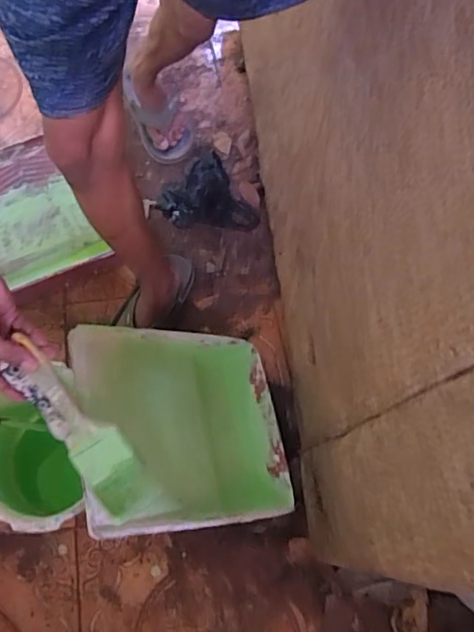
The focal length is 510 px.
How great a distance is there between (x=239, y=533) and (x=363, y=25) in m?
0.745

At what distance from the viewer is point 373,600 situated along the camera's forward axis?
82.9cm

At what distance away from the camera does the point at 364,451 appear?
0.628 meters

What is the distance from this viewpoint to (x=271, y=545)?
0.858m

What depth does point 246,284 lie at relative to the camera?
1036 millimetres

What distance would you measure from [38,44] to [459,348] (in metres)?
0.462

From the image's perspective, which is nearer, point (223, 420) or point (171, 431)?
point (171, 431)

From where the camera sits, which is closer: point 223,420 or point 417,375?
point 417,375

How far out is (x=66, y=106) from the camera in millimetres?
498

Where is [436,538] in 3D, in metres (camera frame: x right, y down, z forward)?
(0.168, 0.194, 0.492)

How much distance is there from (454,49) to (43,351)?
444 mm

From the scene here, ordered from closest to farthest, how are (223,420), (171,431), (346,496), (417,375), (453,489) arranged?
(453,489), (417,375), (346,496), (171,431), (223,420)

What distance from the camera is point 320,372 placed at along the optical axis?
29.87 inches

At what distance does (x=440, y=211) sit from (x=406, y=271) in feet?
0.241

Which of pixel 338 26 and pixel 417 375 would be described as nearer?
pixel 417 375

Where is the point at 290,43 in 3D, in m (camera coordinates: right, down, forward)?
(0.082, -0.458, 0.873)

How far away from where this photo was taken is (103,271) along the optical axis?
99.6cm

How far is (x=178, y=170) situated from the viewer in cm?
112.4

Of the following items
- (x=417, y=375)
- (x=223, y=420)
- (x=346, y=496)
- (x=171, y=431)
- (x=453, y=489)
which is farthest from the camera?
(x=223, y=420)

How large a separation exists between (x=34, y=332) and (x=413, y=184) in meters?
0.390

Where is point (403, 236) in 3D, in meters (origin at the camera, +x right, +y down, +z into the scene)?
(0.157, -0.080, 0.539)

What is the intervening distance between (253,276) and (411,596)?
23.07 inches

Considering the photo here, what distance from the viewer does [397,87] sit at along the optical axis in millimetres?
541
